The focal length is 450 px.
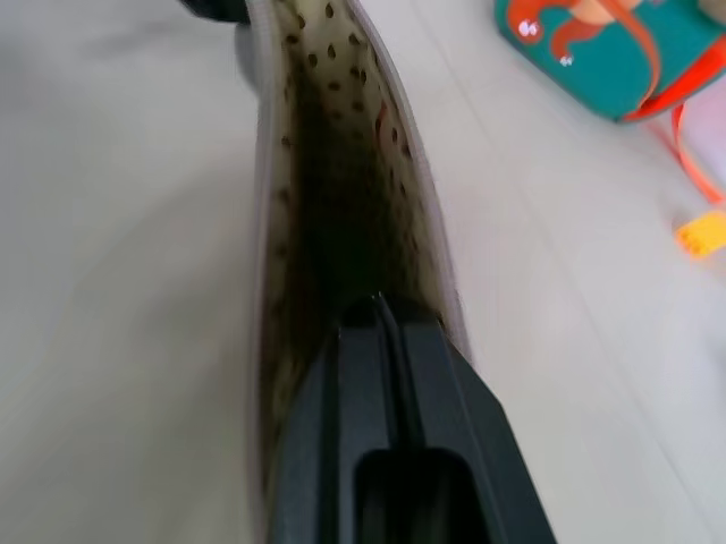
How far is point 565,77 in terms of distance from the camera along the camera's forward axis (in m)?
0.477

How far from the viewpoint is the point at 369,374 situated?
0.065m

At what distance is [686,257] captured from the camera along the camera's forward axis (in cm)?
42.9

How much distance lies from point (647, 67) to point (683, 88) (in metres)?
0.049

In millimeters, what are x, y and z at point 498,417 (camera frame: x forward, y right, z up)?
(63, 20, -21)

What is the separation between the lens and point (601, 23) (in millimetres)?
439

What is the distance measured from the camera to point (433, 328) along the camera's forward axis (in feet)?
0.242

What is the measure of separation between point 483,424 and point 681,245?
483 millimetres

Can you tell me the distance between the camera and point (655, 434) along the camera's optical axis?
0.296 m

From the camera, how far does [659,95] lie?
47.4 centimetres

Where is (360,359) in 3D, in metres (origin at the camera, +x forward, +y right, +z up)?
(0.067, 0.001, -0.013)

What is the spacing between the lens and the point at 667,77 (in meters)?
0.456

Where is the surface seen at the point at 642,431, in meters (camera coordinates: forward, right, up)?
(0.293, 0.190, -0.106)

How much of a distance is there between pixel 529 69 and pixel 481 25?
0.239ft

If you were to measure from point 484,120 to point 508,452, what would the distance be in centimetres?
38.8

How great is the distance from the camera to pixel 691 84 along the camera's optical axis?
455mm
